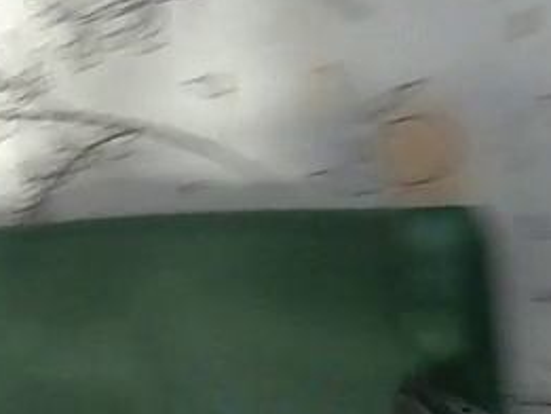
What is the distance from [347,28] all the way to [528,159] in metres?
0.03

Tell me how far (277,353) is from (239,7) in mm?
63

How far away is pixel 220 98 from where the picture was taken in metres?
0.16

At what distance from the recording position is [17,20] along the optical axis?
6.61 inches

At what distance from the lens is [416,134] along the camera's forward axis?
0.476 feet

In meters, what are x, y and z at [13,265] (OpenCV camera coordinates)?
(-0.056, 0.012, 0.190)

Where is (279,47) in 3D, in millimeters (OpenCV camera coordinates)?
(0, -25, 149)

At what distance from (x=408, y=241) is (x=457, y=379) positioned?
0.98 inches

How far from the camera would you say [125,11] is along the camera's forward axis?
0.16 metres

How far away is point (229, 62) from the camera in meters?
0.15

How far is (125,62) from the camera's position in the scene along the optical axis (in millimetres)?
162

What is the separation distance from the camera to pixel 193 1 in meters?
0.15

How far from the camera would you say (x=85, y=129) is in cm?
17.0

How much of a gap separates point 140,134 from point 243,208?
23mm

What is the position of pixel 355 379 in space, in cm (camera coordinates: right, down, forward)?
(1.4, 3.1, 16.5)

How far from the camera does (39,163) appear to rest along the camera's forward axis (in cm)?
17.8
